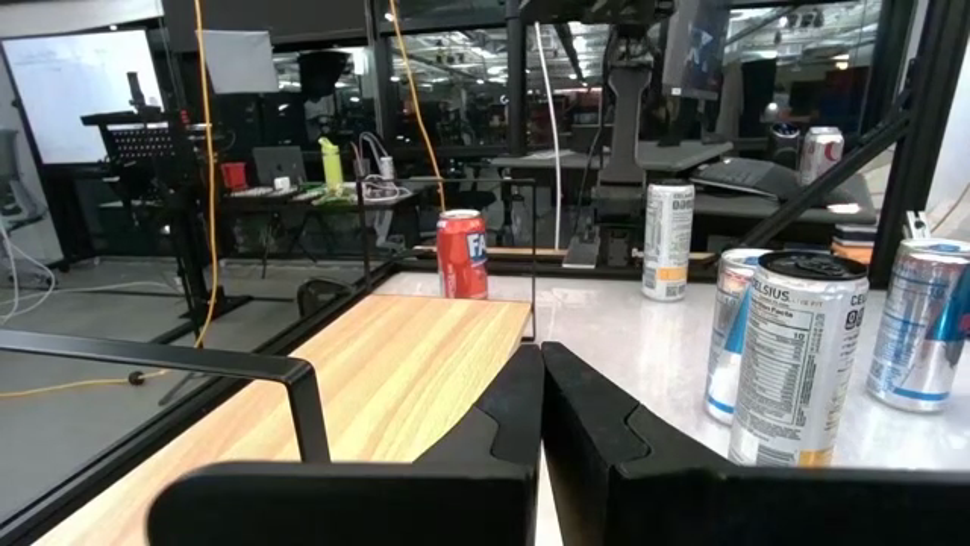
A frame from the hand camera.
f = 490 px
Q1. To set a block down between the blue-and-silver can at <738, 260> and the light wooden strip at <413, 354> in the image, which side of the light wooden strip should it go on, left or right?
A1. right

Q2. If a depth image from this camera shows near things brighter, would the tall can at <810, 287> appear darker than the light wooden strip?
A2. no

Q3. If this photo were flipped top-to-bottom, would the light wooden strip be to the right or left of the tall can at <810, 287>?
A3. left

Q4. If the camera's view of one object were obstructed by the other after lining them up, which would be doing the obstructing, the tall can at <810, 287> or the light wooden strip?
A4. the tall can

